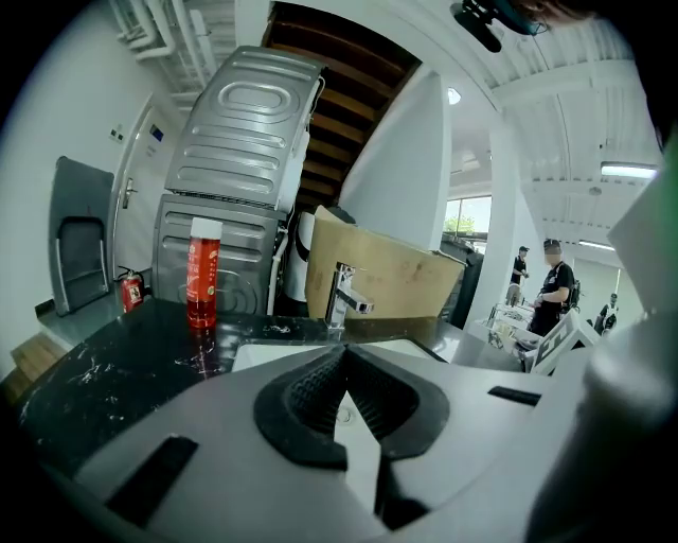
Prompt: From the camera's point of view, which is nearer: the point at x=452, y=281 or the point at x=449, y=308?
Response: the point at x=452, y=281

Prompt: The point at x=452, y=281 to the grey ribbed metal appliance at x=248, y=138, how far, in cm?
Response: 100.1 cm

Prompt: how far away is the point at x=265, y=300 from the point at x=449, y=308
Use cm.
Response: 134.1 cm

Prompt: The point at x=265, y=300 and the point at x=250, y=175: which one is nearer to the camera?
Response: the point at x=250, y=175

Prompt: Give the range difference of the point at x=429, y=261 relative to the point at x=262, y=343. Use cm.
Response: 23.5 cm

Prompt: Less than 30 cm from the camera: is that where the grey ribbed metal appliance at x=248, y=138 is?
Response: no

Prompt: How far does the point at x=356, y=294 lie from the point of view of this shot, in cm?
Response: 36.0 cm

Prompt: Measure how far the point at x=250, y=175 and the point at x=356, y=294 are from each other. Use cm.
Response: 56.8 cm

